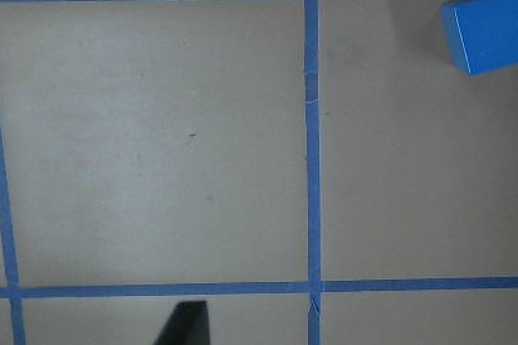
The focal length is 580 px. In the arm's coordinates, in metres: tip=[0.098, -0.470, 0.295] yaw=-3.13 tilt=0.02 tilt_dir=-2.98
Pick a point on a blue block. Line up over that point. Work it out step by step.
Blue block: at (489, 29)
Going straight down, the gripper lands at: (347, 131)
Error right in the picture ≈ 0.097 m
Error up in the picture ≈ 0.077 m
Picture right, in the arm's axes = (cos(yaw), sin(yaw)) = (cos(-3.13), sin(-3.13)) = (-1.000, -0.012)
Picture up, in the arm's axes = (-sin(yaw), cos(yaw)) = (0.012, -1.000)
Move = error right * picture right + error up * picture up = 0.097 * (-1.000, -0.012) + 0.077 * (0.012, -1.000) = (-0.096, -0.078) m
New position = tip + move = (0.098, -0.470) + (-0.096, -0.078) = (0.002, -0.548) m
Length of the move = sqrt((-0.096)^2 + (-0.078)^2) = 0.124 m
Lined up to begin with (within 0.02 m)? 0.124 >= 0.02, so no
